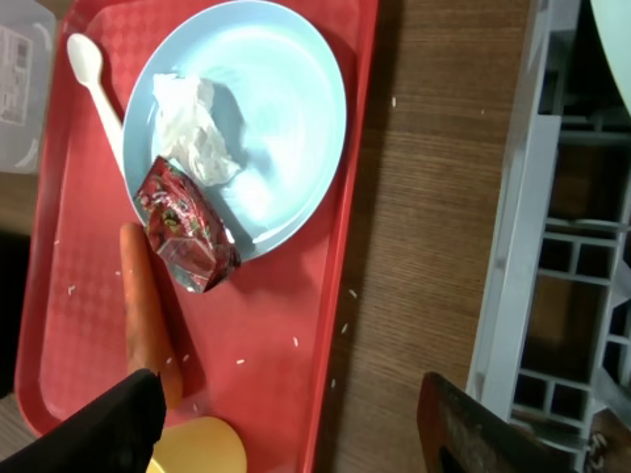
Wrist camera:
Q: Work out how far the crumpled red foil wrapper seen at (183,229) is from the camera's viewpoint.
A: About 11.5 inches
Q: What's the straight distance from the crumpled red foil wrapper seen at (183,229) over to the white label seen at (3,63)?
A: About 9.3 inches
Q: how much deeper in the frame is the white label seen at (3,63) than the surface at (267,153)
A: About 2.0 inches
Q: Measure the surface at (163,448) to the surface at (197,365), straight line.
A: About 3.0 inches
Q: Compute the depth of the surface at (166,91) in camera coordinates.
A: About 12.6 inches
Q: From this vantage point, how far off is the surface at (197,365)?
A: About 12.4 inches
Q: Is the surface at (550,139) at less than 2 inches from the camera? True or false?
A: False
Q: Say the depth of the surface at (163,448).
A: About 9.5 inches
